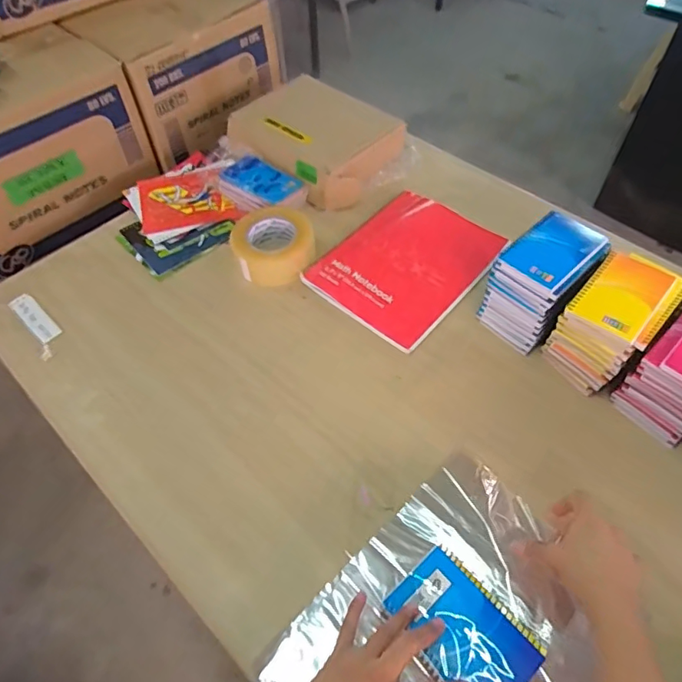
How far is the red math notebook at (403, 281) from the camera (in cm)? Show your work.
Edge pixels: (451, 210), (353, 318)
True size ≈ 23.0 cm
Apparent size = √((451 − 353)² + (318 − 210)²) = 146 px
Focal length ≈ 510 px
Distance from the camera = focal length × true size ÷ apparent size = 510 × 23.0 ÷ 146 = 80.3 cm
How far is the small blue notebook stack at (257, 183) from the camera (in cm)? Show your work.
Edge pixels: (228, 166), (301, 205)
True size ≈ 14.7 cm
Apparent size = √((301 − 228)² + (205 − 166)²) = 83 px
Distance from the camera = focal length × true size ÷ apparent size = 510 × 14.7 ÷ 83 = 90.3 cm
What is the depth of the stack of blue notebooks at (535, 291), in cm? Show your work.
Edge pixels: (578, 221), (495, 334)
True size ≈ 19.1 cm
Apparent size = √((578 − 495)² + (334 − 221)²) = 140 px
Distance from the camera = focal length × true size ÷ apparent size = 510 × 19.1 ÷ 140 = 69.6 cm
